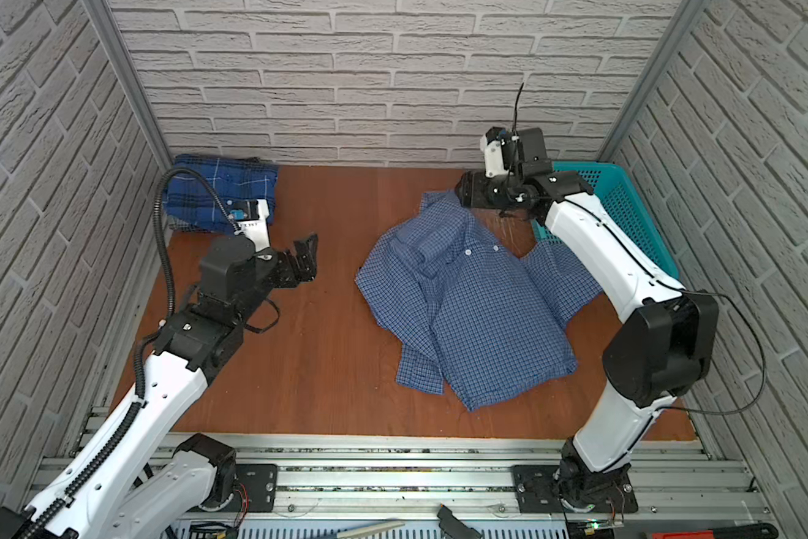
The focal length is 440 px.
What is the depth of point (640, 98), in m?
1.066
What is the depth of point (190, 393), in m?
0.503
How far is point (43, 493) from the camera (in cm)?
40.7
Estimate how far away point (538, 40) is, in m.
0.991
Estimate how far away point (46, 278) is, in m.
0.775
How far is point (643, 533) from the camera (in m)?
0.709
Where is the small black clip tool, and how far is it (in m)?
(455, 533), 0.707 m
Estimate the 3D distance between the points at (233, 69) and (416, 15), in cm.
43.8
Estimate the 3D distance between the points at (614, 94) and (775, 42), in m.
0.376
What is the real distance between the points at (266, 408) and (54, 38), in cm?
77.6
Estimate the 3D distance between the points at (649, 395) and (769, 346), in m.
0.433
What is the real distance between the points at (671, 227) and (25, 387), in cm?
128.8
